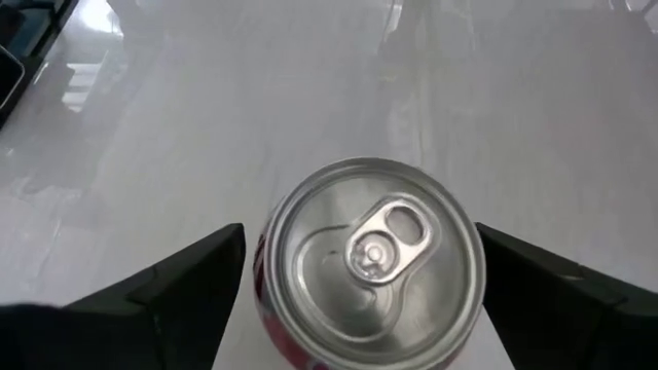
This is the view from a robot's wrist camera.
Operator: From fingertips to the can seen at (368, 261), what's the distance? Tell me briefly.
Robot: Around 2.9 cm to the can seen at (368, 261).
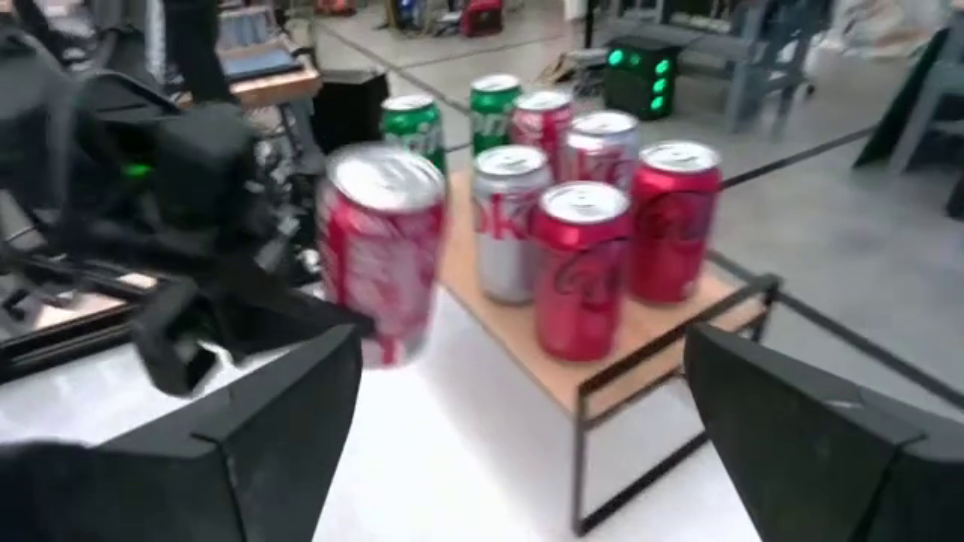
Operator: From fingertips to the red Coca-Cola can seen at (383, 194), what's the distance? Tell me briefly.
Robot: Around 13.7 cm to the red Coca-Cola can seen at (383, 194).
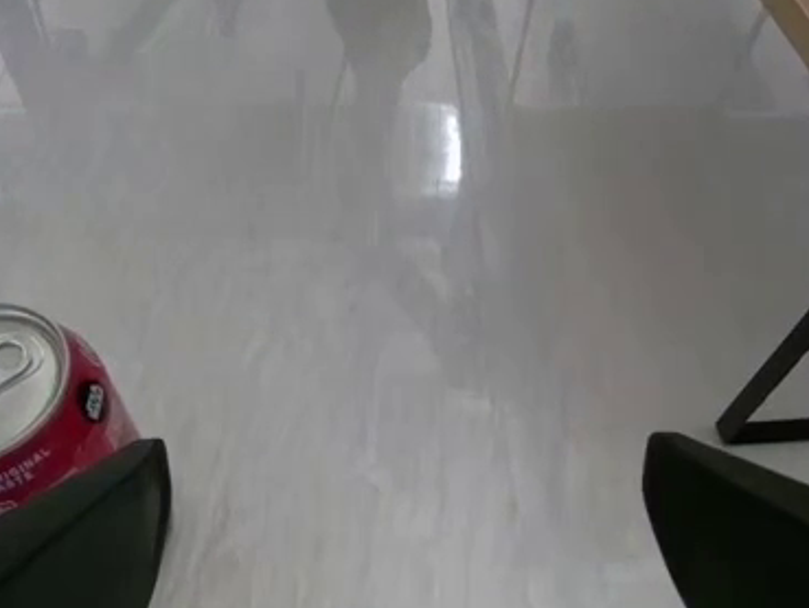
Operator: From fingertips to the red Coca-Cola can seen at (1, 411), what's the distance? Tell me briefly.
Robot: Around 13.6 cm to the red Coca-Cola can seen at (1, 411).
